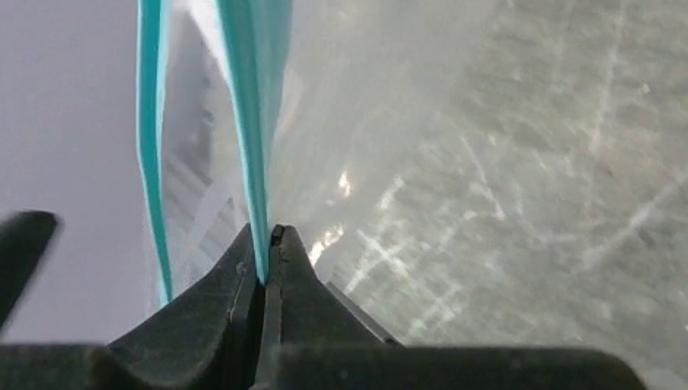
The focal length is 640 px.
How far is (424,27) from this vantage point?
1.080ft

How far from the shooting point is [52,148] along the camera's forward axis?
0.494m

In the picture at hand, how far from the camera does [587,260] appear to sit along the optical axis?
29.6 centimetres

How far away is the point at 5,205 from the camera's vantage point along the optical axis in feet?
1.608

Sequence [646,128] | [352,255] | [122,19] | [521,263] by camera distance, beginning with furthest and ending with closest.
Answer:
1. [122,19]
2. [352,255]
3. [521,263]
4. [646,128]

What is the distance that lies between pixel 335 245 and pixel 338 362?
1.304ft

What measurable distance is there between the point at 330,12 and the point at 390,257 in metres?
0.152

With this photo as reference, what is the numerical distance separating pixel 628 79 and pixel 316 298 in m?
0.212

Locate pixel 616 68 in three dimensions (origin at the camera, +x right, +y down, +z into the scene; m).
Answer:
(0.110, -0.052, 0.264)

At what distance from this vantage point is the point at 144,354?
7.3cm

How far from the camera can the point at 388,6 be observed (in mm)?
344

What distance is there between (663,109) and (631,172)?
0.029 metres

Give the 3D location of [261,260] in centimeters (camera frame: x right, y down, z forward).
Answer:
(-1.5, 1.2, 11.4)

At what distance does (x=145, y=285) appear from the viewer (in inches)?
25.06

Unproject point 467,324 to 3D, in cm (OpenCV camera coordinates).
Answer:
(6.7, 7.1, 36.0)

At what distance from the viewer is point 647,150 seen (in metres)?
0.264

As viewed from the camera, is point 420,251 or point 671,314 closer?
point 671,314

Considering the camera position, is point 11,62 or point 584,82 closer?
point 584,82

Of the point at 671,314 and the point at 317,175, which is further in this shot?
the point at 317,175

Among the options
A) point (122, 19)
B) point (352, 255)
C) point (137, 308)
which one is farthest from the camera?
point (137, 308)

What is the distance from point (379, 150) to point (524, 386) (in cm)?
34.6

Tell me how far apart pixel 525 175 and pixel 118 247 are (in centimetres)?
41.4

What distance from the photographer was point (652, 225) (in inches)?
10.65
